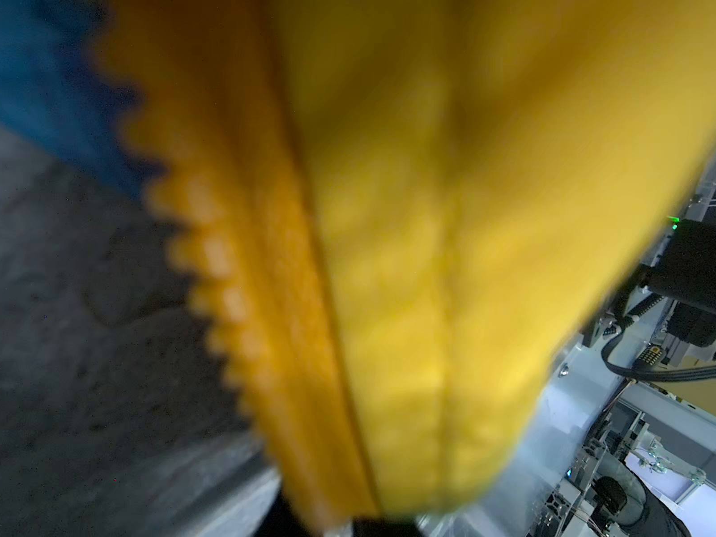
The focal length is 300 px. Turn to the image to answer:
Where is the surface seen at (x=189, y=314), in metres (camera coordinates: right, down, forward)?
(-0.035, 0.009, 0.060)

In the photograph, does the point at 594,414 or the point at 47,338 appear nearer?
the point at 47,338

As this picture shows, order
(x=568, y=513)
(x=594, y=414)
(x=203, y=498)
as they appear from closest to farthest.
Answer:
(x=203, y=498) < (x=594, y=414) < (x=568, y=513)

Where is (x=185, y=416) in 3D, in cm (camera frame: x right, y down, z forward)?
(-4.0, 3.2, 6.8)

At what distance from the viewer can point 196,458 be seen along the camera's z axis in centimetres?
7.5

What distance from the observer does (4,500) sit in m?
0.052

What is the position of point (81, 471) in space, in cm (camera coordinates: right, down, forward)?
(-5.5, 3.8, 5.8)

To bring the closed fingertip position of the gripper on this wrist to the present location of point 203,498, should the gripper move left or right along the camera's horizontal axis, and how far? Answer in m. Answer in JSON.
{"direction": "left", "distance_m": 0.035}

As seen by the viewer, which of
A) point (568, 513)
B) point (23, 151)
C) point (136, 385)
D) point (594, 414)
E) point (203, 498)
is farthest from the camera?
point (568, 513)

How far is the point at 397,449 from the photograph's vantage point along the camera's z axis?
6.7 cm

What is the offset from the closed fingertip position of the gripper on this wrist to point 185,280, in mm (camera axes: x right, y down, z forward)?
(-27, -44, -39)

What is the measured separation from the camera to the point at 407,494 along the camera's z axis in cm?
6.7

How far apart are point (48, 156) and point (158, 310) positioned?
29 mm

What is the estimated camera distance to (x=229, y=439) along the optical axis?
3.11 inches

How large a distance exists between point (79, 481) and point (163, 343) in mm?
31

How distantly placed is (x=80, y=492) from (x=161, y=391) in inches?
0.94

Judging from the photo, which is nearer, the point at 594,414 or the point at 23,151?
the point at 23,151

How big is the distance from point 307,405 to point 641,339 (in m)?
0.719

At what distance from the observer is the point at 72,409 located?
0.174 ft

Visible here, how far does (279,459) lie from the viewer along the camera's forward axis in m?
0.068

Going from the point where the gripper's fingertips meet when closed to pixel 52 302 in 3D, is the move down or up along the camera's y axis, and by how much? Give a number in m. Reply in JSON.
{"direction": "up", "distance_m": 0.041}

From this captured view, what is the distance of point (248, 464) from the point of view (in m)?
0.087

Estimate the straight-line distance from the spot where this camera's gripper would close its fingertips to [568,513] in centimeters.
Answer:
77.9

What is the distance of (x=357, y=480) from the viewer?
67 millimetres

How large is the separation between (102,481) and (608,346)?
0.439m

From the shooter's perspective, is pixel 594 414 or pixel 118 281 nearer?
pixel 118 281
